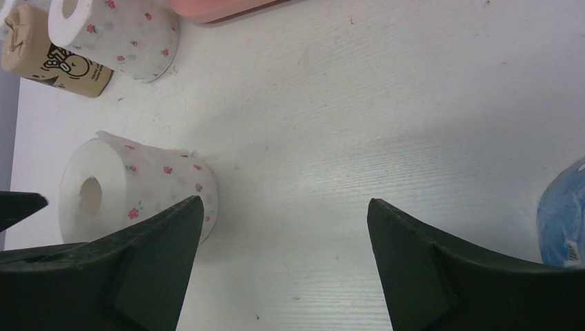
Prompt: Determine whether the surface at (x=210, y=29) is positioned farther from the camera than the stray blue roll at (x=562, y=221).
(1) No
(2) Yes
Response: (2) Yes

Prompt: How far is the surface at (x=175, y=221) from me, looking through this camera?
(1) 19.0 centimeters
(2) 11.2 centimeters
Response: (2) 11.2 centimeters

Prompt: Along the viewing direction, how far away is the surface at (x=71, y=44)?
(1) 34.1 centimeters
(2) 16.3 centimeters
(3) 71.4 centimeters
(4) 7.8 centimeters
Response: (1) 34.1 centimeters

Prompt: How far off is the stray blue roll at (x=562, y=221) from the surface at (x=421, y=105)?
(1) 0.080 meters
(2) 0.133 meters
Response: (2) 0.133 meters

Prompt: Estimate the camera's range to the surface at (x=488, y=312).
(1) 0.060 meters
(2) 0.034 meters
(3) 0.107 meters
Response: (1) 0.060 meters

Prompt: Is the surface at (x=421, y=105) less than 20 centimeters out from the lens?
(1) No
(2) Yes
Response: (1) No

